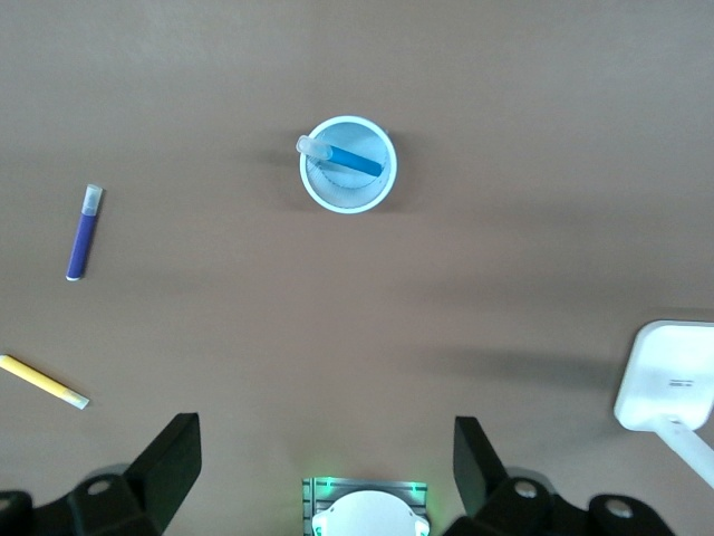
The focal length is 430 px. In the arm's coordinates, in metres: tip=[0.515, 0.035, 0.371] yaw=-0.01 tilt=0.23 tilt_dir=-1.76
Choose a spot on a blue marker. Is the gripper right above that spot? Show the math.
Blue marker: pixel (347, 160)
Spot straight below the gripper: (360, 213)
Gap right in the image ≈ -0.010 m
Gap up in the image ≈ 0.069 m
Image right, in the arm's axes = (cos(yaw), sin(yaw)) = (cos(-0.01), sin(-0.01)) = (1.000, -0.010)
Image up, in the arm's axes = (-sin(yaw), cos(yaw)) = (0.010, 1.000)
Move = gap right × image right + gap up × image up = -0.010 × (1.000, -0.010) + 0.069 × (0.010, 1.000) = (-0.009, 0.069) m
Goal = tip + move = (0.515, 0.035) + (-0.009, 0.069) = (0.506, 0.104) m
Length of the move = √((-0.009)² + 0.069²) = 0.070 m
Lined up (within 0.02 m)? 0.070 ≥ 0.02, so no
